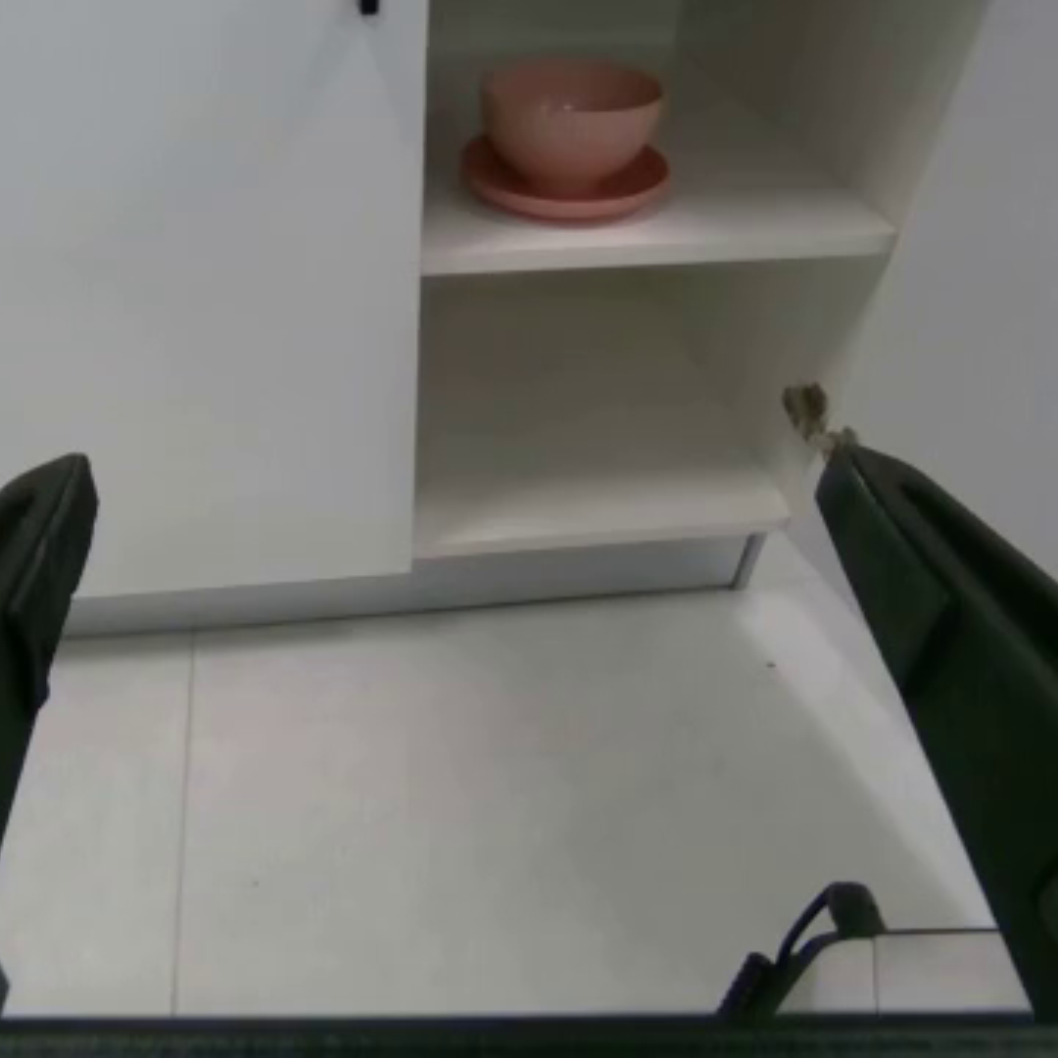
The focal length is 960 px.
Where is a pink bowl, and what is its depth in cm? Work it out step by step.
Position in the image: (592, 142)
Endpoints: (486, 126), (653, 126)
Size in pixels = 653 − 486 = 167 px
True size ≈ 12.9 cm
Depth = focal length × true size ÷ size in pixels = 960 × 12.9 ÷ 167 = 74.2 cm
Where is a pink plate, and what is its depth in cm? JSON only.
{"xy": [630, 189], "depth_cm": 75.2}
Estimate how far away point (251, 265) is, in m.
0.66
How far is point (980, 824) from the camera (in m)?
0.10
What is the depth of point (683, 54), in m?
1.03
